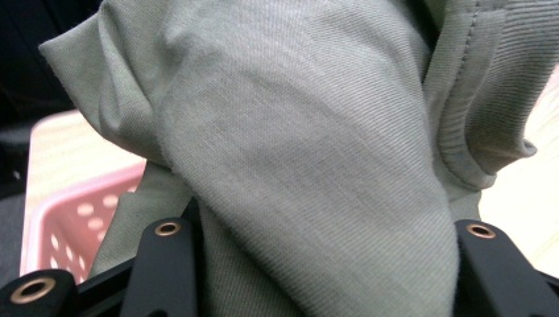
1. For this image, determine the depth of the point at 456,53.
Approximately 2.7 inches.
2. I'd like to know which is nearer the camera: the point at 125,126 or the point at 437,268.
The closer one is the point at 437,268.
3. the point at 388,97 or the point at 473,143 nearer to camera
The point at 388,97 is nearer.
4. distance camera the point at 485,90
Approximately 3.0 inches.
